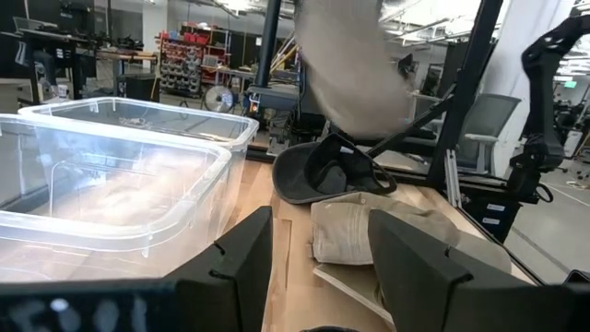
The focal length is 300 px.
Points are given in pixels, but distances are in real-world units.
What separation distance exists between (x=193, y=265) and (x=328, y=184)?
0.51m

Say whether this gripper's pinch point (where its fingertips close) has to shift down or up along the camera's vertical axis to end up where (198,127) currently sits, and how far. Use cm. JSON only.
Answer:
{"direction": "up", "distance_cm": 8.1}

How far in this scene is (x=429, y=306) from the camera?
69 mm

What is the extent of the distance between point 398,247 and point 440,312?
20 mm

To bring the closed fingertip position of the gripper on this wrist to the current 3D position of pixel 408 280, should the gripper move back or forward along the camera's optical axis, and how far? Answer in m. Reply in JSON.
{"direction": "back", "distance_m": 0.032}

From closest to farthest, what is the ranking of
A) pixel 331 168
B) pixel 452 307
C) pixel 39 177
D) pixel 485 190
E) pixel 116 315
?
pixel 116 315, pixel 452 307, pixel 39 177, pixel 331 168, pixel 485 190

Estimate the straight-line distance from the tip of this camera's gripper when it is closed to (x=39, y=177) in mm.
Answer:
383

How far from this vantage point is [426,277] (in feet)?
0.23

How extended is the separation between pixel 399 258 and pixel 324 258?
0.878 feet

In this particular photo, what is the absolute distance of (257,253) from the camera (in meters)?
0.08

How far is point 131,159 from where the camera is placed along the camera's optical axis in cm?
33.5

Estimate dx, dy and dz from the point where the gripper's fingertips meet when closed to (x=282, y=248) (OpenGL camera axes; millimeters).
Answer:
(-30, -87, -289)

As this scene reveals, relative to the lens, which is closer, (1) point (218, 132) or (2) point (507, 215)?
(1) point (218, 132)

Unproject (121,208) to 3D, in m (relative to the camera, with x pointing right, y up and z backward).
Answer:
(-0.211, -0.048, -0.354)

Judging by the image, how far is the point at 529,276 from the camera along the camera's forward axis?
43.3 cm

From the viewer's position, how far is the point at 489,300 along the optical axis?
0.05m

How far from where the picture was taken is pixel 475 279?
0.198 ft

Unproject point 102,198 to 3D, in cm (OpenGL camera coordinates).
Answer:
(-23.4, -3.6, -35.6)

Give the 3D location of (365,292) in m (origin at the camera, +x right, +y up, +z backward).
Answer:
(0.070, -0.127, -0.305)

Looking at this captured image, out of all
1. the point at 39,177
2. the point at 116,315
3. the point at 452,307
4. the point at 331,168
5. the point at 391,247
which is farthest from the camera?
the point at 331,168

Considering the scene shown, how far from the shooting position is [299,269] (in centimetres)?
36.4

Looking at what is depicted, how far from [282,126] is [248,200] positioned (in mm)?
304

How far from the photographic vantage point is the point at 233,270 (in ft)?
0.20

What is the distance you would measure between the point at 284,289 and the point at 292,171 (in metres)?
0.27

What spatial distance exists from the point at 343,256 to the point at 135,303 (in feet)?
1.02

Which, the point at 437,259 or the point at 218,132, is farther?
the point at 218,132
